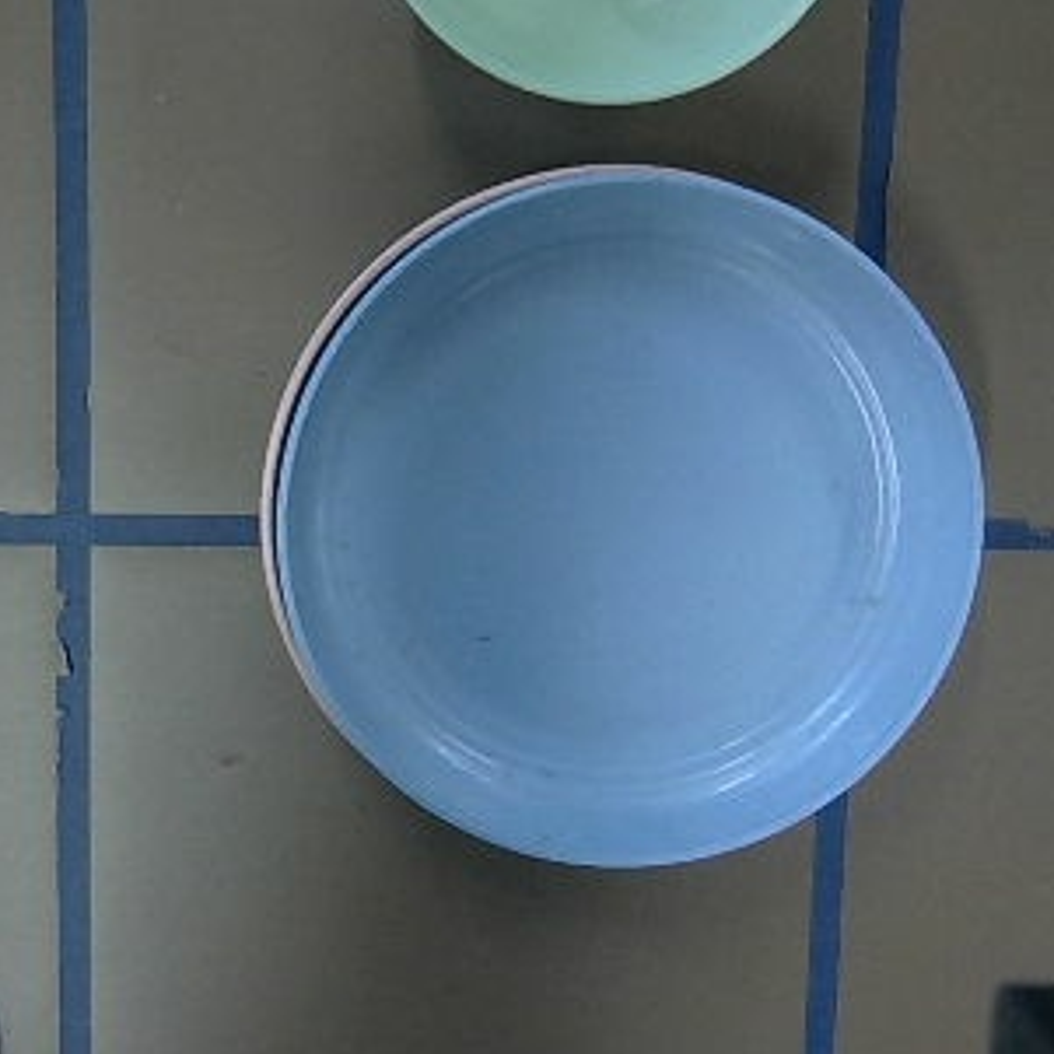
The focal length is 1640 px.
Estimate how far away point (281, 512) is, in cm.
47.1
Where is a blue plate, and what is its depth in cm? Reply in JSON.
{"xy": [625, 460], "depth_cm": 49.3}
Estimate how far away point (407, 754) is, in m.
0.49
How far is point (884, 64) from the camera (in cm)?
48.1
